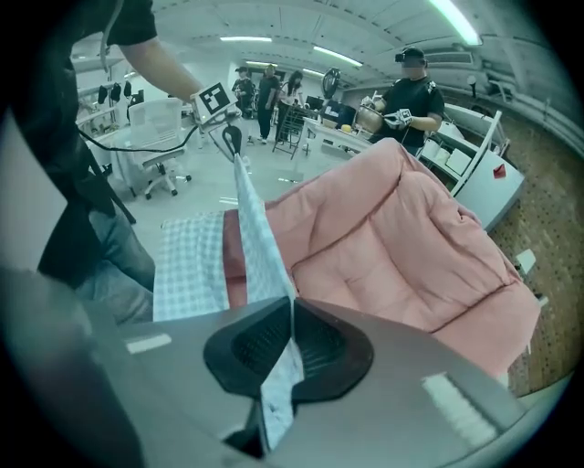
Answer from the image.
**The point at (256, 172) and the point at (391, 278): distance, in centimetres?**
186 centimetres.

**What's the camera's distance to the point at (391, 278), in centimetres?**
31 centimetres.

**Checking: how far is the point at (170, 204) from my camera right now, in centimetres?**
102 centimetres.

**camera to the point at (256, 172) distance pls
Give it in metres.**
1.74 metres.

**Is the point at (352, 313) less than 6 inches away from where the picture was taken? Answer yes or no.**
Yes.

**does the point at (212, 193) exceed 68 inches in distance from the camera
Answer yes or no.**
No.

